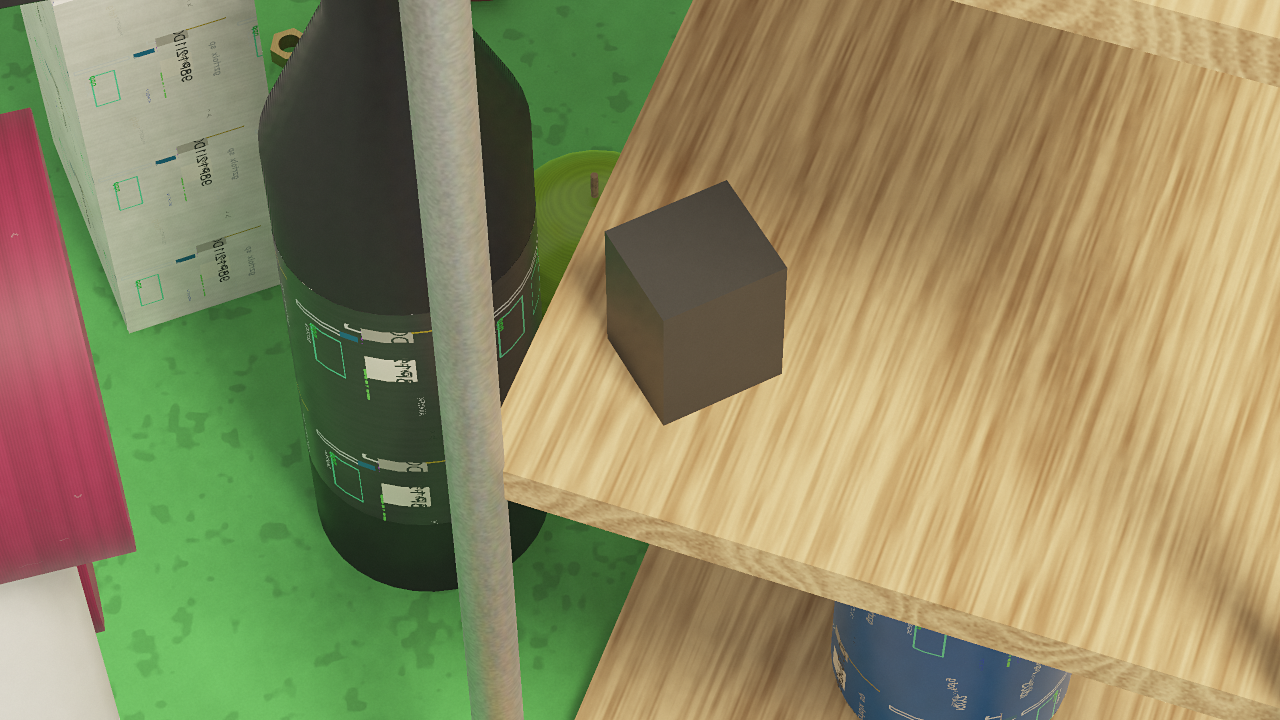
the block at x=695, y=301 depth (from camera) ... 29.6 in
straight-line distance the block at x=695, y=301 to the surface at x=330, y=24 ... 6.0 in
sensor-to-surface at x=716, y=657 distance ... 39.4 in
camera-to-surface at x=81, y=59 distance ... 38.3 in
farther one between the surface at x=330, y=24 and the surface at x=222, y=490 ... the surface at x=222, y=490
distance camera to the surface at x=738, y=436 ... 30.8 in
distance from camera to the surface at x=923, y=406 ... 31.0 in
